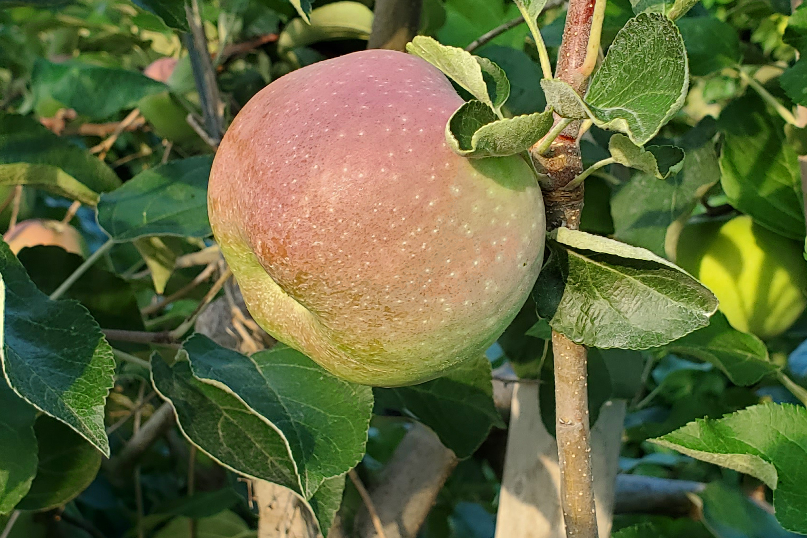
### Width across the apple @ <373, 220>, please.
7.5 cm.

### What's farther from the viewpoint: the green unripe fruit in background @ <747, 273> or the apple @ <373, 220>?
The green unripe fruit in background.

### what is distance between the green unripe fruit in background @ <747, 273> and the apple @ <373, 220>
22.2 cm.

